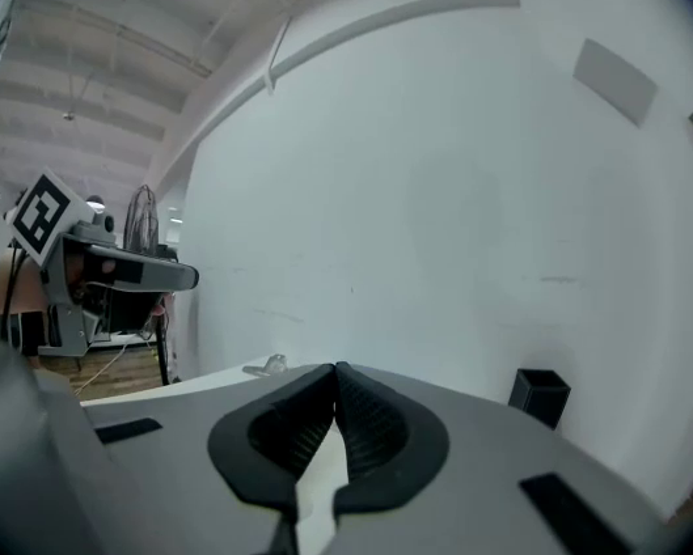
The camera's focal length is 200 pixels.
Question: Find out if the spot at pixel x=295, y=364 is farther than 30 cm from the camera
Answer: Yes

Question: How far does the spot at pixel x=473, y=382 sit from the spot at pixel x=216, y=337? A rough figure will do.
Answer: Roughly 109 cm

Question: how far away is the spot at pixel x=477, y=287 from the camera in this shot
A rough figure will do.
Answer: Roughly 40 cm

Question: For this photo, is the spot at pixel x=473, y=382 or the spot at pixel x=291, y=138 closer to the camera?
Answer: The spot at pixel x=473, y=382

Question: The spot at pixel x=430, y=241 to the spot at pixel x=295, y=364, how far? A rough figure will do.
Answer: Roughly 56 cm

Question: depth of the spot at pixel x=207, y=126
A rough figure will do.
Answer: Roughly 112 cm

